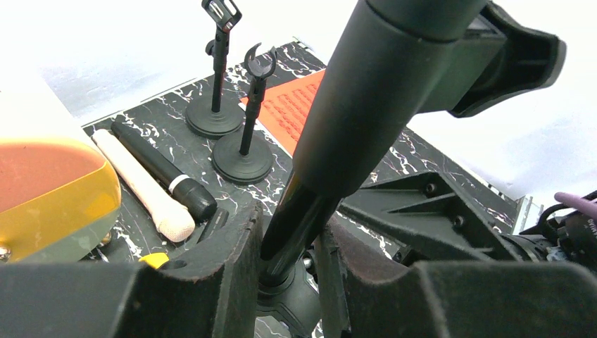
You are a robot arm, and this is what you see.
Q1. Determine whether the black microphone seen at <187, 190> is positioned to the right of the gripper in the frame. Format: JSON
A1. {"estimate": false}

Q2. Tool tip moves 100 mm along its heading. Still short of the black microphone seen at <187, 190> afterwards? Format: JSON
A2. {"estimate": true}

